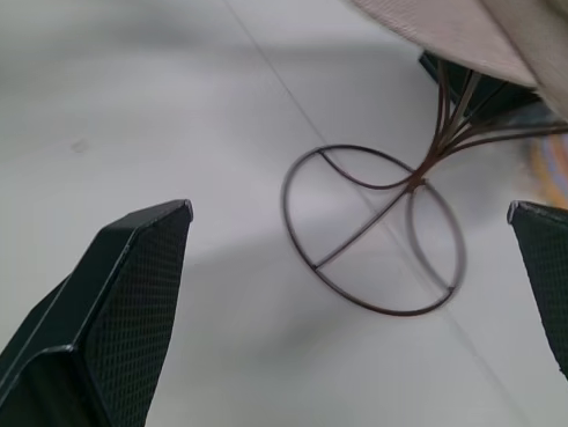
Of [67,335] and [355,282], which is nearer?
[67,335]

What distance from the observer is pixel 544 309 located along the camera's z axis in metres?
0.09

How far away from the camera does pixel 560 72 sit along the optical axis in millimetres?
164

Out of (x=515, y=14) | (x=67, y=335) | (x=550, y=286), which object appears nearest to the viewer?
(x=67, y=335)

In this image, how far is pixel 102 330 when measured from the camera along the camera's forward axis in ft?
0.21

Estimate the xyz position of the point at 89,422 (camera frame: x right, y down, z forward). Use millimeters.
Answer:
(-27, 29, 65)

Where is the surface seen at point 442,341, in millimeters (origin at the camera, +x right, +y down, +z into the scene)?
(112, 91, 329)

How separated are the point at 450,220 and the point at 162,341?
36.8 centimetres

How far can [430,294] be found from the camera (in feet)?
1.16

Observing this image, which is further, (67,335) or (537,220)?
(537,220)

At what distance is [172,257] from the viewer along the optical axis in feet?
0.30

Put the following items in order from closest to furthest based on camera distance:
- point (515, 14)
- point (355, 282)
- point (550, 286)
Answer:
1. point (550, 286)
2. point (515, 14)
3. point (355, 282)

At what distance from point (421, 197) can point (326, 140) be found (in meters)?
0.10

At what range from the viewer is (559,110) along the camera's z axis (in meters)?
0.17

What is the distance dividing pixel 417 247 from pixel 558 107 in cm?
21.4

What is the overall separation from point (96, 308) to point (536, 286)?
3.25 inches

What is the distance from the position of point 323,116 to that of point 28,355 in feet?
1.30

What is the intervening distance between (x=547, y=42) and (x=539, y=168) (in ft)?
1.19

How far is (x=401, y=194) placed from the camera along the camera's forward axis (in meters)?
0.41

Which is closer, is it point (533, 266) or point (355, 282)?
point (533, 266)

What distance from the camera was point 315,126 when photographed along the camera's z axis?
1.376ft

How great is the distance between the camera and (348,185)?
1.275 feet

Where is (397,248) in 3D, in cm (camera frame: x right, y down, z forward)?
(9.0, 2.7, 36.8)
